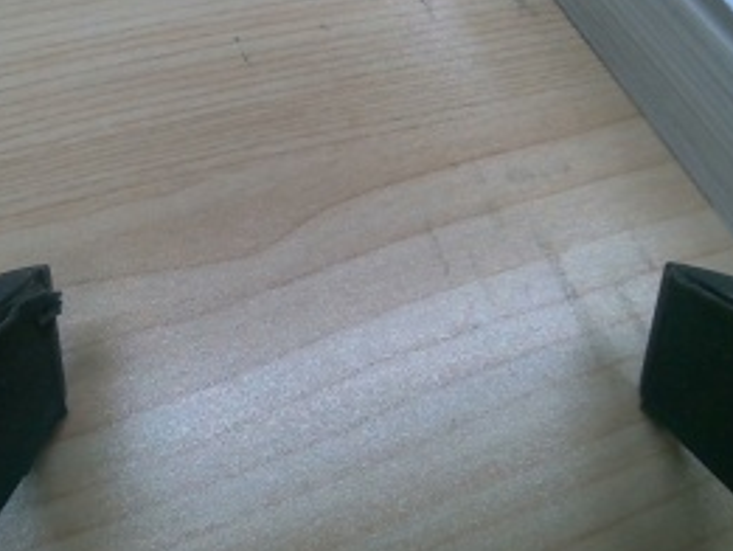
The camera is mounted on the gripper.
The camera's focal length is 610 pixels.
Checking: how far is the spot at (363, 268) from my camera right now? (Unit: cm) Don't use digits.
Eleven centimetres.

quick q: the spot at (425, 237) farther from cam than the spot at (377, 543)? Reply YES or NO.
YES.

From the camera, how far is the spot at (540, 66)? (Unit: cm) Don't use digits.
Thirteen centimetres.

